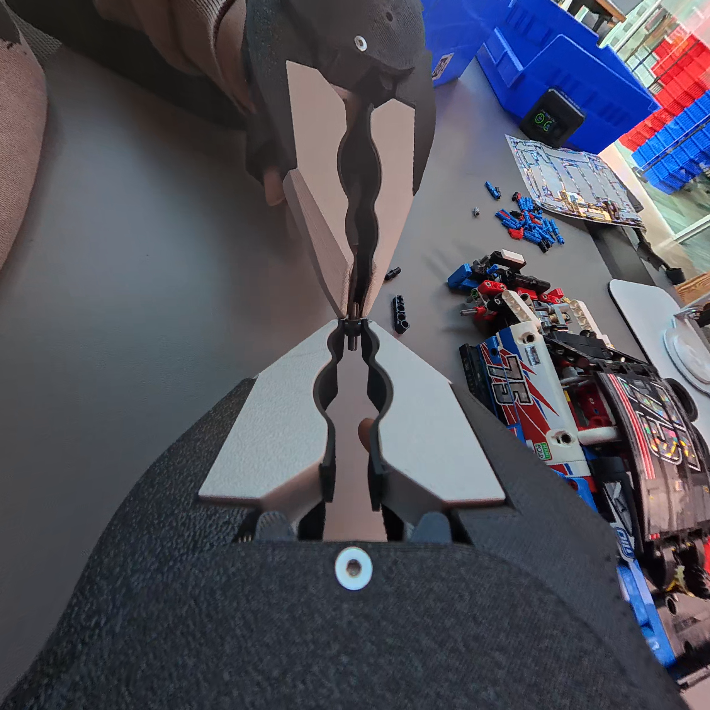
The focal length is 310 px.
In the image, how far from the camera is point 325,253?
134 millimetres

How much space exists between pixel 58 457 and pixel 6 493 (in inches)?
0.65

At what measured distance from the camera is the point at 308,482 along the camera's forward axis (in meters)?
0.069

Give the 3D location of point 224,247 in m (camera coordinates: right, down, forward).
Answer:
(-0.081, -0.067, 0.192)

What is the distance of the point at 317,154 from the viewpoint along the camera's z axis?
12.6cm

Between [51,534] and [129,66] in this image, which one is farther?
[129,66]

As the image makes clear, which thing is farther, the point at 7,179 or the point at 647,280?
the point at 647,280

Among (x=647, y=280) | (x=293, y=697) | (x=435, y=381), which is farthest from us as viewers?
(x=647, y=280)

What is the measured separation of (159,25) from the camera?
0.185 metres

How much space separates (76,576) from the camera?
112 mm

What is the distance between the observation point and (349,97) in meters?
0.150

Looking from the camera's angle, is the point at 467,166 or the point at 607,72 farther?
the point at 607,72

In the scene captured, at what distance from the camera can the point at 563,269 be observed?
1.177 feet

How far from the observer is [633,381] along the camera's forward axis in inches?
7.22

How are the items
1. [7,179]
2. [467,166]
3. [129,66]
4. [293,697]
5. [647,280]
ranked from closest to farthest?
[293,697]
[7,179]
[129,66]
[467,166]
[647,280]

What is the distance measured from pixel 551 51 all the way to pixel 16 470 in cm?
70.0

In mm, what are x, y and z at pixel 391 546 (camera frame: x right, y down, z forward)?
(6, 32, 53)

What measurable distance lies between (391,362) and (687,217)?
5328mm

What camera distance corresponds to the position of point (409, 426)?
80 millimetres

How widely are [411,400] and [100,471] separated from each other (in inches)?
5.08

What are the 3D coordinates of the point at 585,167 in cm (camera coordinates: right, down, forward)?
(35.6, -29.1, 47.5)

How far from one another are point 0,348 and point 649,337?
0.550 meters

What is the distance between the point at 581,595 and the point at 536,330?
18.3cm
